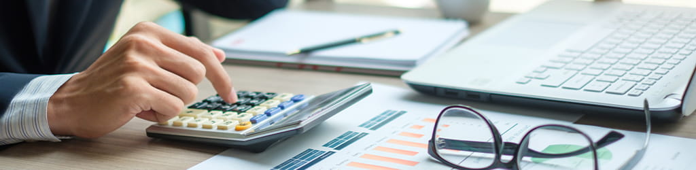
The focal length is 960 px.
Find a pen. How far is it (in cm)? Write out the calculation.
Position in the image: (347, 41)
Edges: (286, 53), (400, 30)
Apparent size = √((400 - 286)² + (53 - 30)²) = 116 px
True size ≈ 11.6 cm
Depth = focal length × true size / apparent size = 960 × 11.6 / 116 = 96.0 cm
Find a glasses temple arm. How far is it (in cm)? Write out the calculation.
Position in the image: (513, 147)
Edges: (439, 147), (622, 137)
Apparent size = √((622 - 439)² + (147 - 137)²) = 183 px
True size ≈ 12.5 cm
Depth = focal length × true size / apparent size = 960 × 12.5 / 183 = 65.6 cm
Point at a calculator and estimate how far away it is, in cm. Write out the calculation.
Position in the image: (256, 118)
Edges: (147, 135), (371, 91)
Apparent size = √((371 - 147)² + (135 - 91)²) = 228 px
True size ≈ 17.0 cm
Depth = focal length × true size / apparent size = 960 × 17.0 / 228 = 71.6 cm
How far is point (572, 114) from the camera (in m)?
0.734
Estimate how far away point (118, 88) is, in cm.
71.6
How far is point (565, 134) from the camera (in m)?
0.608
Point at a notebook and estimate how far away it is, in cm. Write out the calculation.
Position in the image: (340, 28)
Edges: (212, 43), (467, 32)
Apparent size = √((467 - 212)² + (43 - 32)²) = 255 px
True size ≈ 25.7 cm
Depth = focal length × true size / apparent size = 960 × 25.7 / 255 = 96.8 cm
